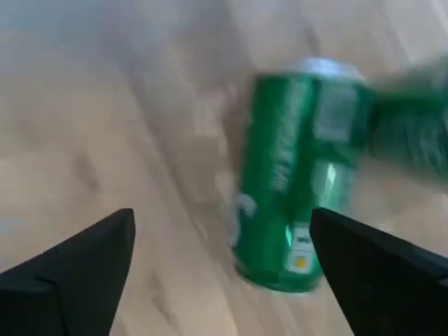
the green can at pixel [311, 101], width
Reply in plain English.
Answer: The green can at pixel [311, 101] is approximately 5.5 centimetres in width.
In this picture, how far from the camera is the green can at pixel [311, 101]? Reply in plain English.
Answer: The green can at pixel [311, 101] sits 14.4 centimetres from the camera.
